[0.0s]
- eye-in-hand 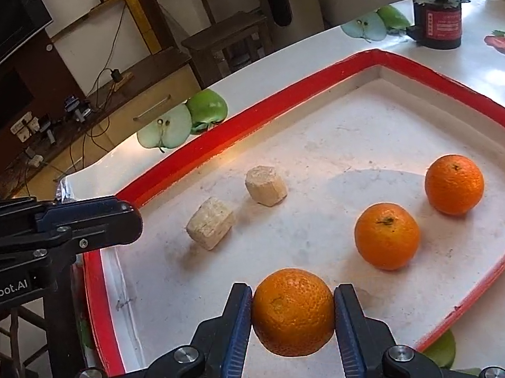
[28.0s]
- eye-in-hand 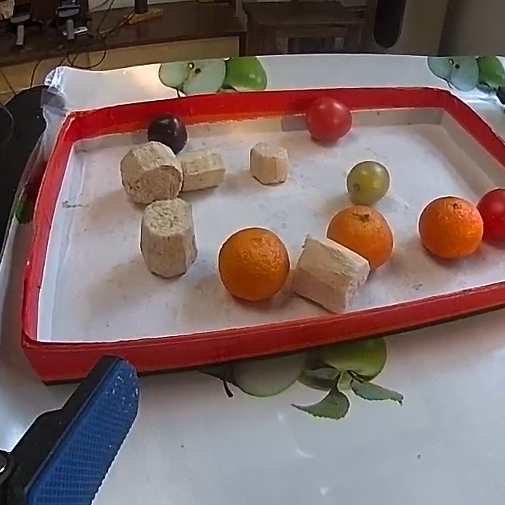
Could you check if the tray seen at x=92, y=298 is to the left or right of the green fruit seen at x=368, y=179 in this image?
left
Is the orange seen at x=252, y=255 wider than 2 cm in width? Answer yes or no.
yes
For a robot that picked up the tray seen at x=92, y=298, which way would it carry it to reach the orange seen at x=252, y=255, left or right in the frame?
right
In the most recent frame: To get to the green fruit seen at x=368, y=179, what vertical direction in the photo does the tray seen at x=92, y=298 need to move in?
up
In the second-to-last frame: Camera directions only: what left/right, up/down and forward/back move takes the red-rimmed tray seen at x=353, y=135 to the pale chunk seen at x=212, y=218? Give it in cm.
10 to the left, 6 down, 5 back
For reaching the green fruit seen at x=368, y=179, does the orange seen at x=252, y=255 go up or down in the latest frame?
up
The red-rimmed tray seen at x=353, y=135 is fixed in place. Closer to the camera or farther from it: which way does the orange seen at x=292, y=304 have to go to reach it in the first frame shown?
farther
